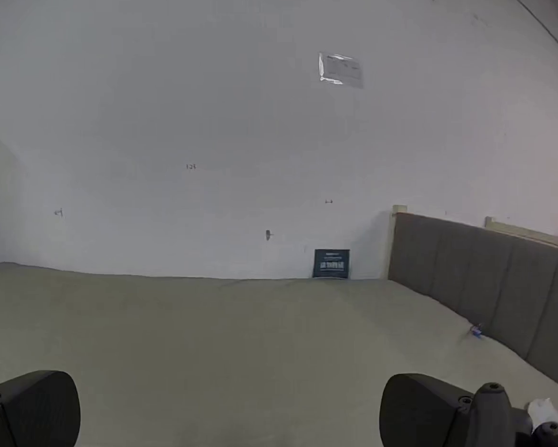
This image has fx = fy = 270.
dist the surface at x=232, y=38 to the bed at x=222, y=346?
About 124 centimetres apart.
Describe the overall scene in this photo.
A wide bed with a plain greenish-beige cover sits against a pale wall, with a grey padded headboard on the right. A small dark blue item leans against the wall, and a clear plastic piece is stuck higher up. Black gripper parts show along the bottom edge.
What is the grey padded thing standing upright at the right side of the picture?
A padded headboard
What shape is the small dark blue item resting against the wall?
It is roughly rectangular.
How far away from the viewer does the bed at x=222, y=346 sit?
About 58 centimetres.
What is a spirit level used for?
It is used to check whether a surface is perfectly horizontal or vertical.
